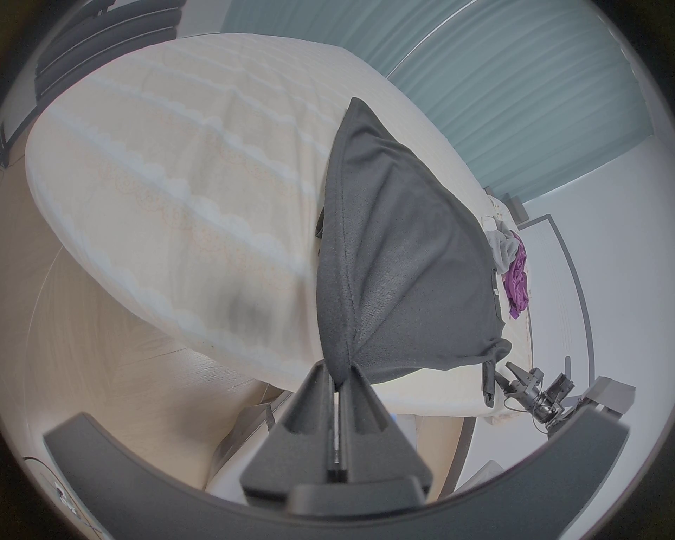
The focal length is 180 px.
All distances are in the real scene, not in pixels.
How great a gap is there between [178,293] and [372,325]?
0.487ft

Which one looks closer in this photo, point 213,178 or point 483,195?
point 213,178

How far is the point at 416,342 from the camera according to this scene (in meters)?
0.18

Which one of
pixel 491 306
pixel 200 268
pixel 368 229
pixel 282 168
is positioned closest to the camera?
pixel 200 268

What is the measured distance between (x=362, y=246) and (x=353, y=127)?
203 mm

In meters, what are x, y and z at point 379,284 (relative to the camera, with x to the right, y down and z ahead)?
(0.041, 0.014, 0.172)

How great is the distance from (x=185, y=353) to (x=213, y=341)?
46.0 cm

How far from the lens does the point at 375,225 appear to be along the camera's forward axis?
0.641ft

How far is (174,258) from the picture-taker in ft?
0.31

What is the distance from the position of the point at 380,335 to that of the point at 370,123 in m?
0.34

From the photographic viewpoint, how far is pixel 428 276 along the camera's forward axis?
0.744 feet

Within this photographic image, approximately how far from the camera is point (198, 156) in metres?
0.11

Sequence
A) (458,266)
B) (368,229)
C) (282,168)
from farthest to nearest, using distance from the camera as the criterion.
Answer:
(458,266) > (368,229) > (282,168)

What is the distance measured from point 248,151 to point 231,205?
0.07 metres

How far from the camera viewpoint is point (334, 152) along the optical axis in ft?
0.66

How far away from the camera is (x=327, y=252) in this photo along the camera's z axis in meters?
0.12

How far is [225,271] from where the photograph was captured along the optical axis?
110mm

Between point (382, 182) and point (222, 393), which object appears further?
point (222, 393)

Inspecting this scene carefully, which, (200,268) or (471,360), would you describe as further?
(471,360)

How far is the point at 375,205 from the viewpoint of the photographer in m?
0.21

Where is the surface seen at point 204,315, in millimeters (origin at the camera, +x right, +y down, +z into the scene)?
(-84, 29, 99)

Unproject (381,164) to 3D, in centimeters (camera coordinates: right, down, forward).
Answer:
(6.7, -15.5, 24.4)

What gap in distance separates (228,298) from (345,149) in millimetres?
216
